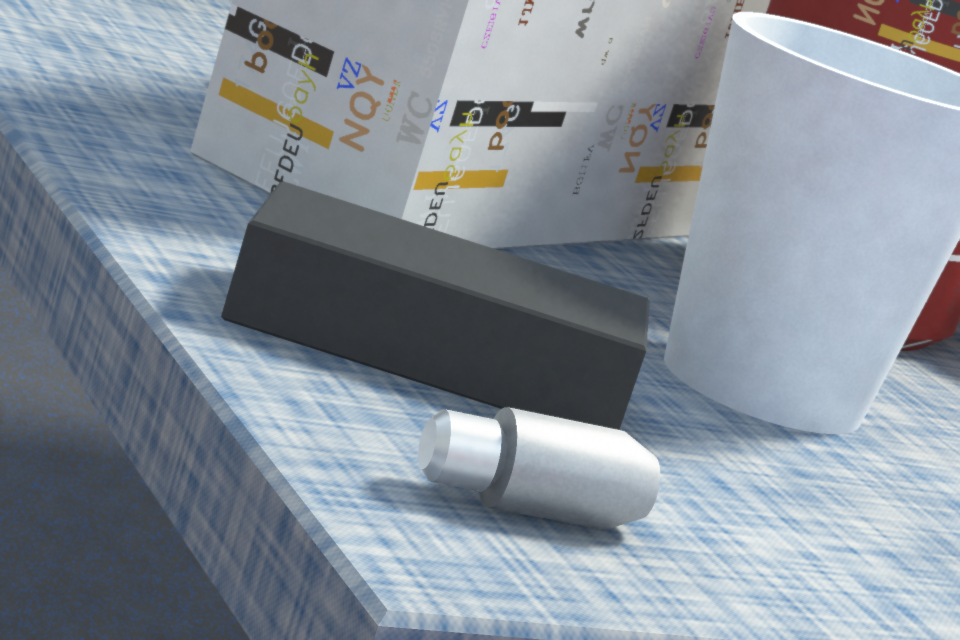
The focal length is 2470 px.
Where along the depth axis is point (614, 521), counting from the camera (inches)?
18.2

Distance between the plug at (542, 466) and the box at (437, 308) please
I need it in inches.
2.8

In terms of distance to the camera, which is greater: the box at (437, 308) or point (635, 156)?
point (635, 156)

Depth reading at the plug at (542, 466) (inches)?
17.8

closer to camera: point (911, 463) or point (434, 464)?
point (434, 464)

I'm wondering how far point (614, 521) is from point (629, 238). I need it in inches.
9.4

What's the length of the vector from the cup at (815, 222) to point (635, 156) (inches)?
5.2

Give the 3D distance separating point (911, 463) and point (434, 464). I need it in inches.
6.4

